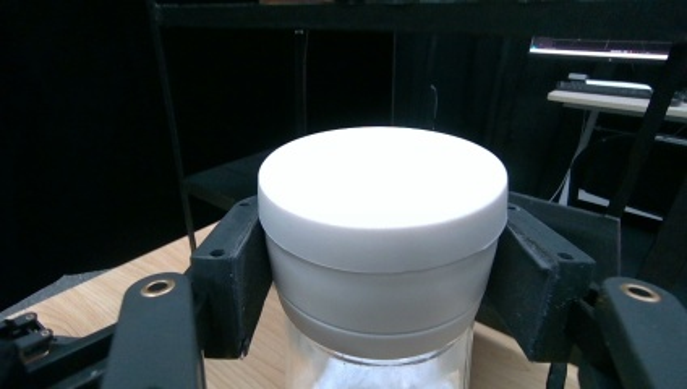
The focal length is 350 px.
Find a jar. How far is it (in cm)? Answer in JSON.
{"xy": [381, 243], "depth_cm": 6.0}
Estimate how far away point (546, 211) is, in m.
0.28
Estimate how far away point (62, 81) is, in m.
0.85
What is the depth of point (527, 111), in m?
1.77
